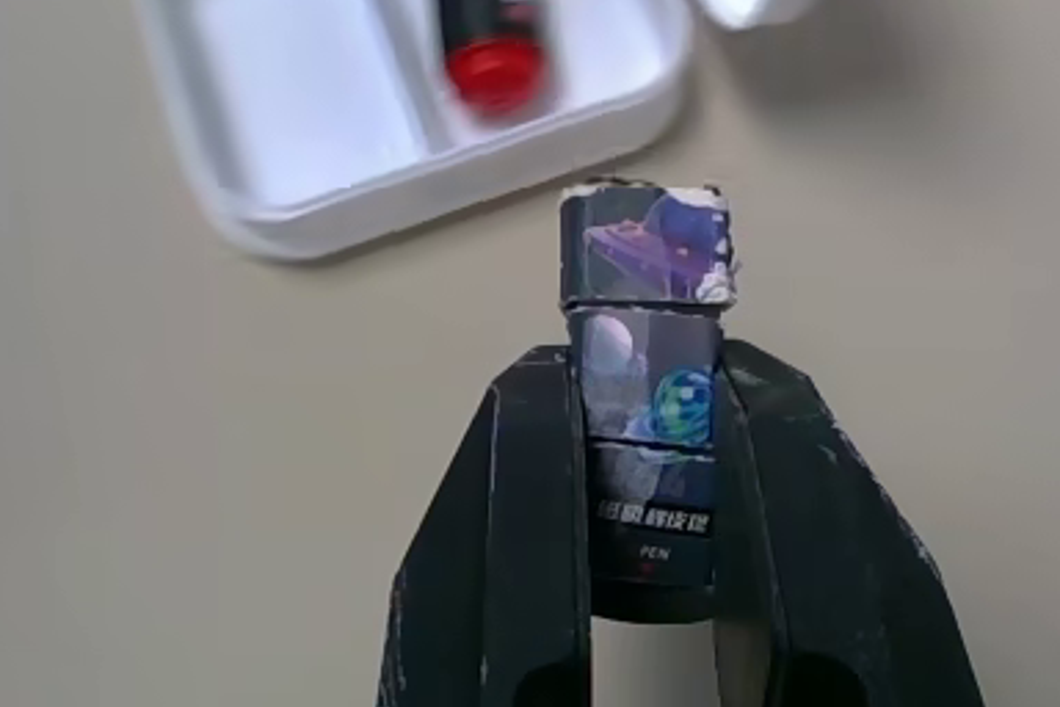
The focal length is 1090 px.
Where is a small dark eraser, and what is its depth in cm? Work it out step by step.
Position in the image: (647, 244)
Edge pixels: (561, 245), (732, 248)
Apparent size = √((732 − 561)² + (248 − 245)²) = 171 px
True size ≈ 1.8 cm
Distance = focal length × true size ÷ apparent size = 1090 × 1.8 ÷ 171 = 11.5 cm
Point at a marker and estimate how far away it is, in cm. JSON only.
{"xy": [489, 9], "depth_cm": 18.2}
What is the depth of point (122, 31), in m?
0.196
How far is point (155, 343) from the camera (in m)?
0.177
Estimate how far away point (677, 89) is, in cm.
18.5
